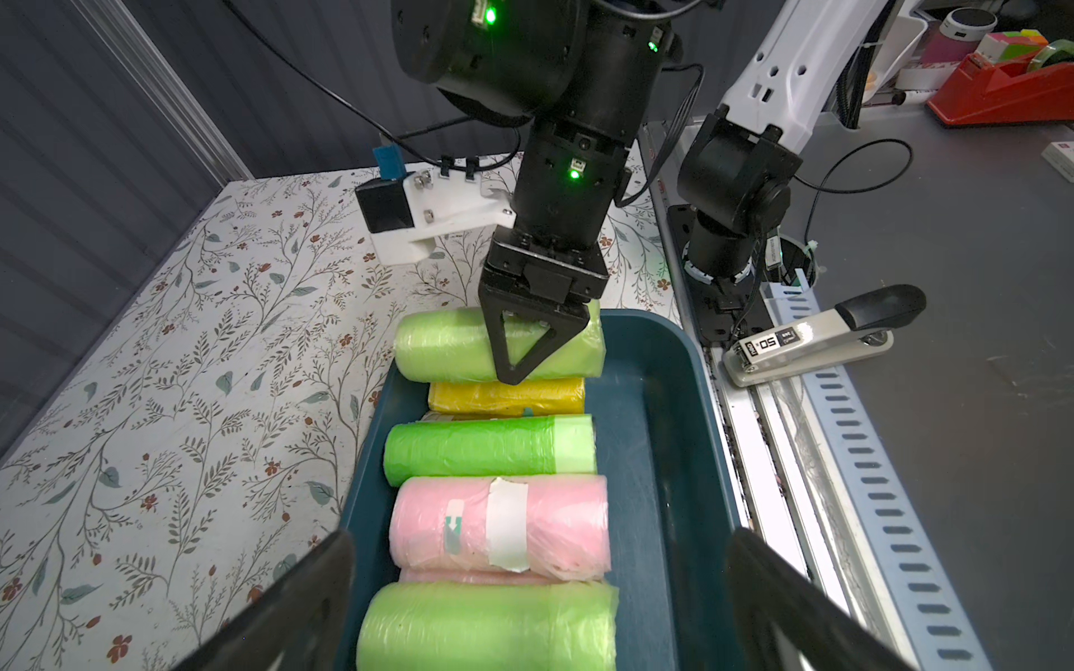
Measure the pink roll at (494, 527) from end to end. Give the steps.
Actual size ~ 12.7 cm
Edge pixels: (390, 527), (607, 527)
Size in pixels = 607 - 390 = 217 px
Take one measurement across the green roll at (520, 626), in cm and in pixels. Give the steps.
Actual size ~ 13.2 cm
Edge pixels: (362, 626), (614, 626)
Size in pixels = 614 - 362 = 252 px
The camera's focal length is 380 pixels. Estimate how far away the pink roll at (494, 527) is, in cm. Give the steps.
Depth = focal length * actual size / size in pixels = 380 * 12.7 / 217 = 22.2 cm
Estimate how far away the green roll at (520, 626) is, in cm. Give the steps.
Depth = focal length * actual size / size in pixels = 380 * 13.2 / 252 = 19.9 cm
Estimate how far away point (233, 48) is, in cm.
54.6
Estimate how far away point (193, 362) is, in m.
0.43
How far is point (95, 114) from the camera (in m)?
0.50
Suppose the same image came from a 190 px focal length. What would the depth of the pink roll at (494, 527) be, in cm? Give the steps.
Depth = focal length * actual size / size in pixels = 190 * 12.7 / 217 = 11.1 cm
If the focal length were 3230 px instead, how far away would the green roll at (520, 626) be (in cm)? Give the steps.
Depth = focal length * actual size / size in pixels = 3230 * 13.2 / 252 = 169.2 cm
